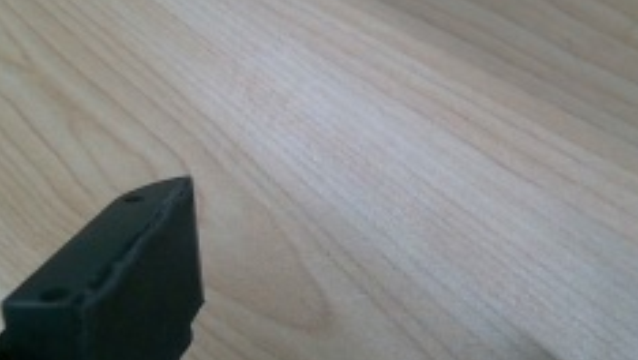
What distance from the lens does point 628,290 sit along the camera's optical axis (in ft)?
0.406

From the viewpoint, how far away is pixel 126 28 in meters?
0.170

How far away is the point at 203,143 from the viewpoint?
149 millimetres

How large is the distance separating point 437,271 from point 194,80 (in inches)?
3.18

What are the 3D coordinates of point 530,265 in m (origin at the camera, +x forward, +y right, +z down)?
(0.128, 0.047, 0.019)

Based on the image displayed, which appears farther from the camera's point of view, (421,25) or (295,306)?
(421,25)

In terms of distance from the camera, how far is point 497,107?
0.497ft

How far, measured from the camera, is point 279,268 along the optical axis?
130mm

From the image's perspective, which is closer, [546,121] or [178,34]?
[546,121]

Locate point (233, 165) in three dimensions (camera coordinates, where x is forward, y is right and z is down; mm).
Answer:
(145, -20, -4)

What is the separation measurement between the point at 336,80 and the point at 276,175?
3.3 centimetres

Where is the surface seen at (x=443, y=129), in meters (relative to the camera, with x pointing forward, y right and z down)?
(0.149, 0.032, -0.013)

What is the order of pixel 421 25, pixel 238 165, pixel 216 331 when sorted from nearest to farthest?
pixel 216 331 < pixel 238 165 < pixel 421 25

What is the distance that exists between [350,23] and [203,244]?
0.253 ft

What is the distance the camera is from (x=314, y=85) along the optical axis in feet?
0.517

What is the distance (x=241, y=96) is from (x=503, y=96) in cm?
6.9

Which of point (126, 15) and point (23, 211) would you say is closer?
point (23, 211)

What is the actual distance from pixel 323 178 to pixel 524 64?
67mm

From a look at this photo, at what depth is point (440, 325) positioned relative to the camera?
0.400 feet

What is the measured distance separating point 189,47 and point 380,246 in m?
0.079

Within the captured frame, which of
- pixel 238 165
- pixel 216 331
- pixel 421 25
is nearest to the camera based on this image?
pixel 216 331

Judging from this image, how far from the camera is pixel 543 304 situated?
0.123 metres

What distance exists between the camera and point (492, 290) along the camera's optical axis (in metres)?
0.125
